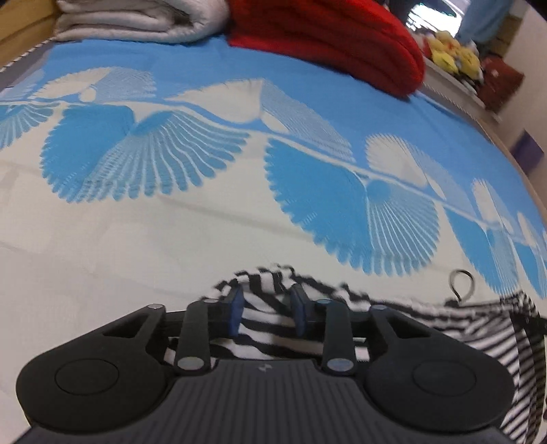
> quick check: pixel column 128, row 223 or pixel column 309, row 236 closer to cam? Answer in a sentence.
Between pixel column 309, row 236 and pixel column 128, row 223, the nearer to the camera turns out to be pixel column 128, row 223.
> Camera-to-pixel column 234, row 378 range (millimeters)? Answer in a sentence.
Along the camera's viewing axis, pixel column 234, row 378 is 54 millimeters out.
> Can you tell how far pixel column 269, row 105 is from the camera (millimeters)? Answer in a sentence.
The z-distance from the camera to pixel column 269, row 105 is 366 millimeters.
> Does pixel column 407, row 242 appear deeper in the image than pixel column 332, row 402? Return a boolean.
true
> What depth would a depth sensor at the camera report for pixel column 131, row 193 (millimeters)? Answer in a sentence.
By my estimate, pixel column 131, row 193 is 216 millimeters from the camera.
